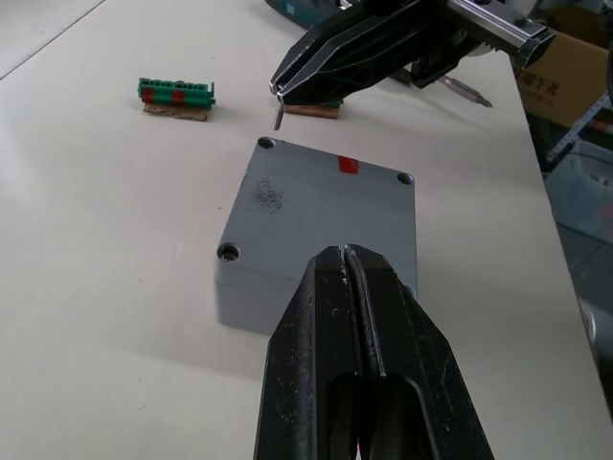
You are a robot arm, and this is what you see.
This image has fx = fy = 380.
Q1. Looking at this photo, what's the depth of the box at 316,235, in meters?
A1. I'd estimate 0.150 meters.

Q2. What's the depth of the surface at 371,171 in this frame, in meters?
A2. Approximately 0.178 meters.

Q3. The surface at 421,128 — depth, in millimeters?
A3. The depth is 307 millimeters.

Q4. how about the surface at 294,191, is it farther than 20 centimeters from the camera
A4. No

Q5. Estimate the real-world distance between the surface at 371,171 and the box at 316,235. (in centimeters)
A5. Estimated: 4.9 centimeters.

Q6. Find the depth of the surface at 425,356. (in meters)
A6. Somewhere near 0.062 meters.

